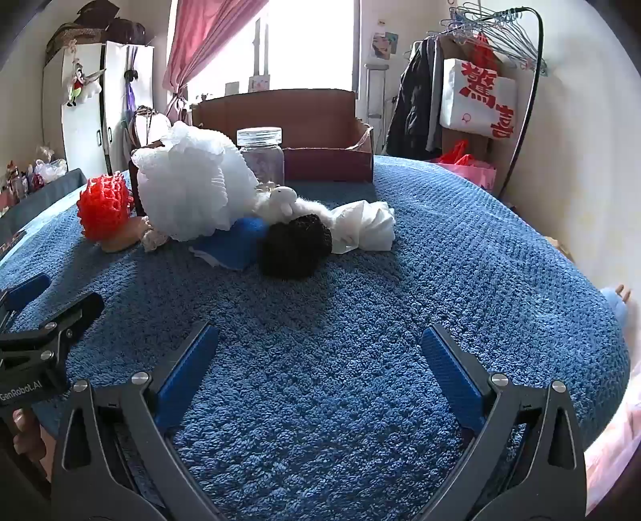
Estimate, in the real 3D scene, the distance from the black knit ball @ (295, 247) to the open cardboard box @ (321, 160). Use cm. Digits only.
18.8
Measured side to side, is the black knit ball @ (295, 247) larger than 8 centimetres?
no
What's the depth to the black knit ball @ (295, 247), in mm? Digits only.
134
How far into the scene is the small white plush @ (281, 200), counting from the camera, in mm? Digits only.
140
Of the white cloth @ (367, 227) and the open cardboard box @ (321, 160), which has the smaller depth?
white cloth
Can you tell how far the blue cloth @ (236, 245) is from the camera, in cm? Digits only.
15.8
